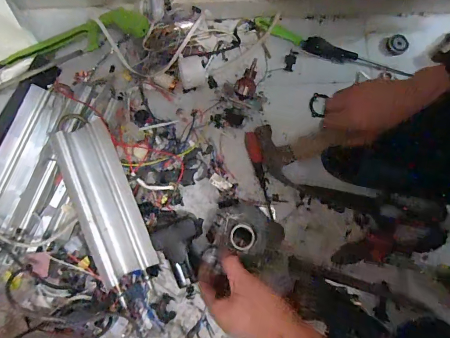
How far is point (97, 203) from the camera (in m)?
0.538
